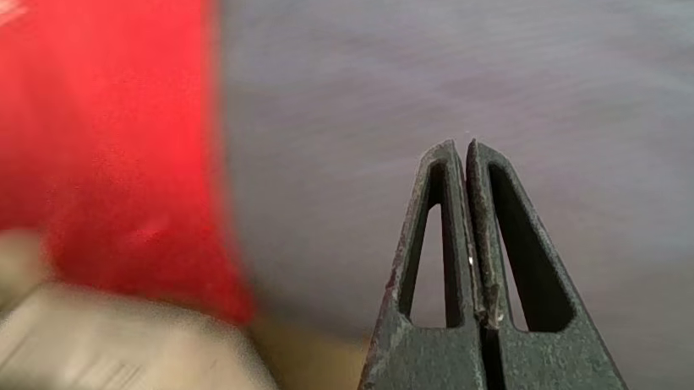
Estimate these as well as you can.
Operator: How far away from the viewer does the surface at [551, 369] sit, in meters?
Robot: Roughly 0.075 m
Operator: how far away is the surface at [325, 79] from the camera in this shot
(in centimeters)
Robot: Roughly 37.5 cm
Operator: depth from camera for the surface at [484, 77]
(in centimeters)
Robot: Roughly 36.2 cm
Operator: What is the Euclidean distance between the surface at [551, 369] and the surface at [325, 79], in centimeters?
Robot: Roughly 32.1 cm
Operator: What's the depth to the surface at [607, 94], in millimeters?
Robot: Roughly 346 mm
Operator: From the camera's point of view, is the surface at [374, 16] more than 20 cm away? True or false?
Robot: True
